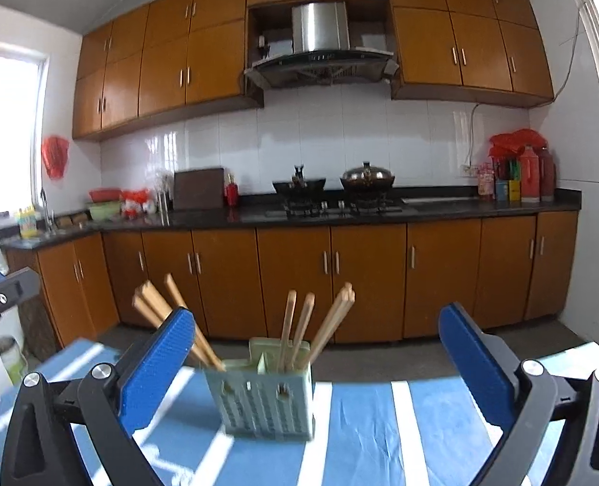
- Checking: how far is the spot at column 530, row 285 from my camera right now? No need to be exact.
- 1.30 meters
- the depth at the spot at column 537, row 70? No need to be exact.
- 1.17 meters
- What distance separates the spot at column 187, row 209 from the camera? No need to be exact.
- 2.03 meters
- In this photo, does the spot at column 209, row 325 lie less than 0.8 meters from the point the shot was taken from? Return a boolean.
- false
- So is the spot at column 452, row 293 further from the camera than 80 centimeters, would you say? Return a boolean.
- true
